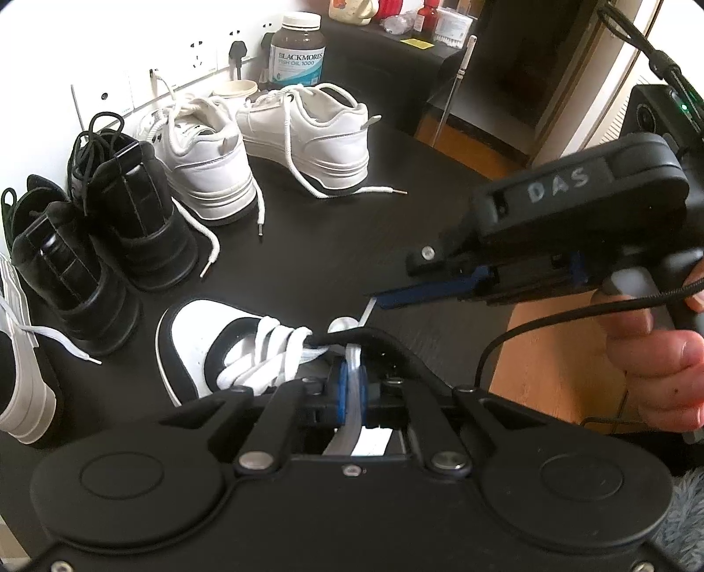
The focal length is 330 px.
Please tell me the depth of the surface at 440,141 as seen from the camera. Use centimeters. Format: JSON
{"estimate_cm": 216.5}
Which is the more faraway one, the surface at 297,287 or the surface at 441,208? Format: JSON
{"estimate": "surface at 441,208"}
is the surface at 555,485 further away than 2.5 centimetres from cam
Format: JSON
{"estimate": true}
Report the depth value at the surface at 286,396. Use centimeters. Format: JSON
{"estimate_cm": 8.9}
